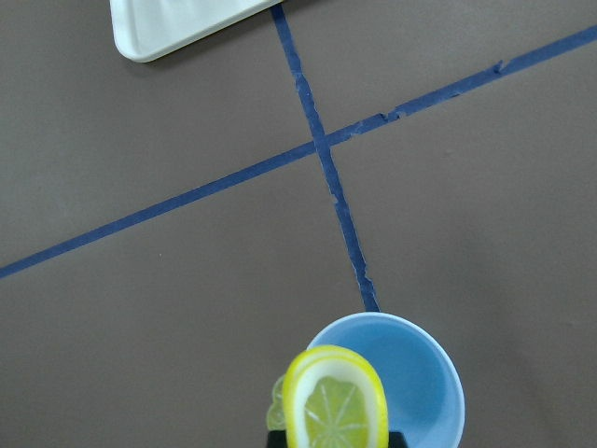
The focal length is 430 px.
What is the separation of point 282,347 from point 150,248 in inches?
5.35

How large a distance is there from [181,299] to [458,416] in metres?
0.209

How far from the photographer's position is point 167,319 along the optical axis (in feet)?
1.089

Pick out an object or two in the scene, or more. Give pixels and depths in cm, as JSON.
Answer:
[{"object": "cup", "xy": [425, 377], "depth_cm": 25.0}, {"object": "lemon slice", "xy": [335, 402], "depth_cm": 13.8}]

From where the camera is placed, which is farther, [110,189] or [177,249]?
[110,189]

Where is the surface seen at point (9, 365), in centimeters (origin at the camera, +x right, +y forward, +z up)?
(-25.1, 37.1, -12.3)

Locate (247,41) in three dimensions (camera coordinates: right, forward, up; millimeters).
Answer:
(-43, 358, 150)

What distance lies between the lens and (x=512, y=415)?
250 millimetres

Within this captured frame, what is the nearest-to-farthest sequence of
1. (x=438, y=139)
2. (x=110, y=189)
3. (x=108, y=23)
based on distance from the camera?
(x=438, y=139), (x=110, y=189), (x=108, y=23)

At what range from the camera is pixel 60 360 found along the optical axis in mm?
355

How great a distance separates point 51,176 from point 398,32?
327 millimetres

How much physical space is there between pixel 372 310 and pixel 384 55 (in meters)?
0.184

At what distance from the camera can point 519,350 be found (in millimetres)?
255

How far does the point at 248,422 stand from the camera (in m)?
0.297

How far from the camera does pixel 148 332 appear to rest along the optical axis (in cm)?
33.5

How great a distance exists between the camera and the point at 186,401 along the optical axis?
314 mm

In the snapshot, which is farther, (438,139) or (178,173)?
(178,173)

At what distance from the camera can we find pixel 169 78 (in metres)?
0.376
